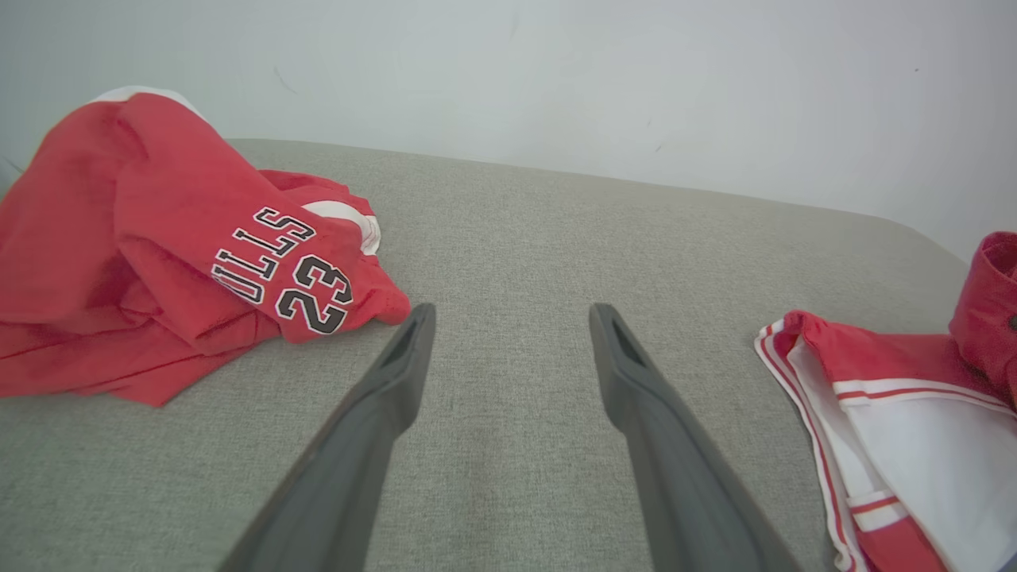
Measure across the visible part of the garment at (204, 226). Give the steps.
Actual size: about 12.9 cm
Edge pixels: (204, 121), (204, 374)
Size in the image = 374 - 121 = 253 px
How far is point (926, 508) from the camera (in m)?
0.183
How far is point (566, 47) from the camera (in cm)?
53.0
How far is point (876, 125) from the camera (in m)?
0.632
